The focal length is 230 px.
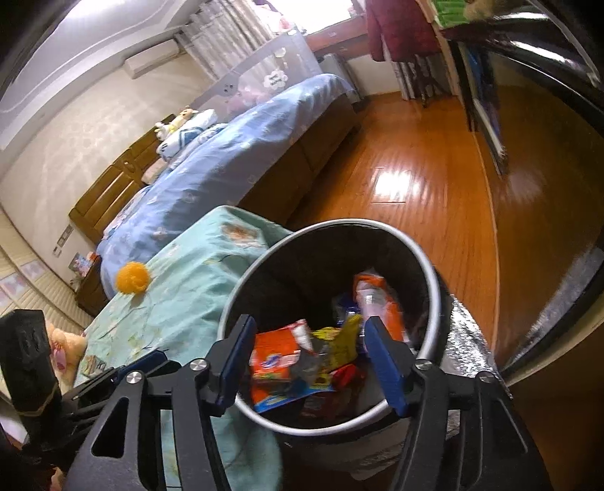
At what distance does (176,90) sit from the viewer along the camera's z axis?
1.91 m

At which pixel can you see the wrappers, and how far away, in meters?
[279,355], 0.173 meters

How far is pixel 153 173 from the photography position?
1832 mm

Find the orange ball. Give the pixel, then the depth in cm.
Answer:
(133, 280), 31.3 cm

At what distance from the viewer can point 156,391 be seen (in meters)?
0.06

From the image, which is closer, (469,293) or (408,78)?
(469,293)

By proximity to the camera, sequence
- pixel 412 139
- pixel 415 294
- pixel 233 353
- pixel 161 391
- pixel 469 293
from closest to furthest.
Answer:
pixel 161 391 < pixel 233 353 < pixel 415 294 < pixel 469 293 < pixel 412 139

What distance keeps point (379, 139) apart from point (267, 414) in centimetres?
140.8

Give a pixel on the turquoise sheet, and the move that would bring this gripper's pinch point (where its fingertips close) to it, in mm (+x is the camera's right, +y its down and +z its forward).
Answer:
(181, 302), offset (-149, 13, 117)

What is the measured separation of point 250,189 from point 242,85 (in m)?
1.47

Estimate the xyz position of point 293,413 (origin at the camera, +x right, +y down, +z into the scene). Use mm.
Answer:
(-11, 142, 183)

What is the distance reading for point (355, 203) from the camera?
934mm

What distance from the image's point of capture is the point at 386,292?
21.6 cm

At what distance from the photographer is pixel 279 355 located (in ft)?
0.56

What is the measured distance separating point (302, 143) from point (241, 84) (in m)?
1.20

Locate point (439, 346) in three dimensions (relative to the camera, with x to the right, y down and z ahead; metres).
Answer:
(0.085, 0.054, 0.122)

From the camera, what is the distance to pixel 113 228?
1.45 meters

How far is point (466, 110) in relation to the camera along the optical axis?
637 mm

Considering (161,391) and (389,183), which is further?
(389,183)

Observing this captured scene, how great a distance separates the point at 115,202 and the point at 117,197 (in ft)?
0.19
